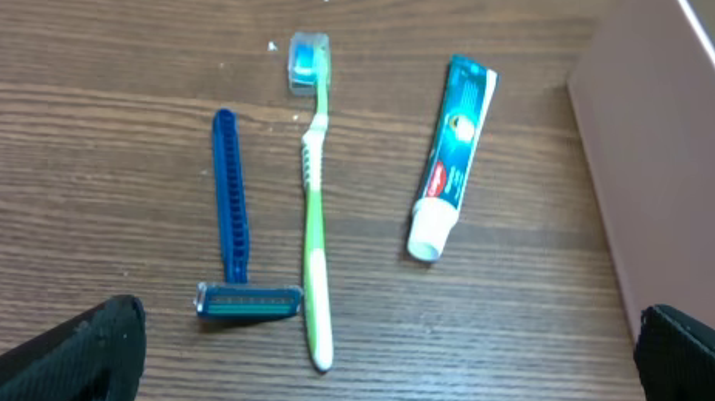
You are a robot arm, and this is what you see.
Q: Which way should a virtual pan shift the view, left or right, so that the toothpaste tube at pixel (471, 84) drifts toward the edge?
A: left
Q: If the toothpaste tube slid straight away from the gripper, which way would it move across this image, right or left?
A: right
